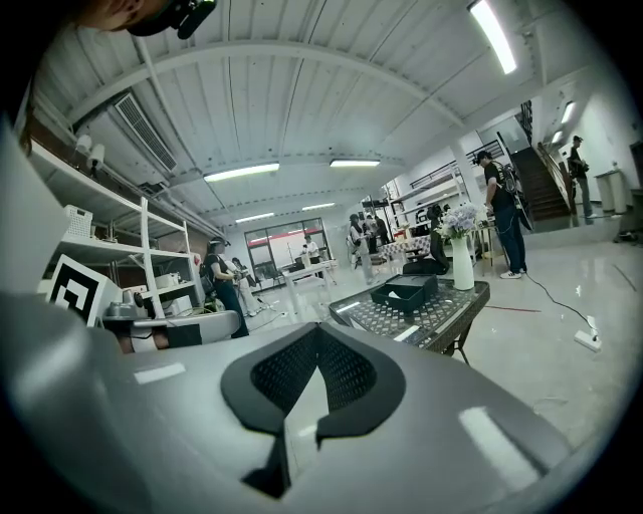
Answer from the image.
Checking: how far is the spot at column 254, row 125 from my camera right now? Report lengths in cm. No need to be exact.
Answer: approximately 165 centimeters
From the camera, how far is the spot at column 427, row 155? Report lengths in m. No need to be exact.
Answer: approximately 2.95 meters
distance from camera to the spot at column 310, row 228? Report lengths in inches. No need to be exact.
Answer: approximately 206 inches
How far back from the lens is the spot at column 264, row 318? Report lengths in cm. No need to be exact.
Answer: approximately 268 centimeters
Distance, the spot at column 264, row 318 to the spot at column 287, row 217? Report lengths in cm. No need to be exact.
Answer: approximately 346 centimeters
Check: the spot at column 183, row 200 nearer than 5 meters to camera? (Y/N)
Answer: Y
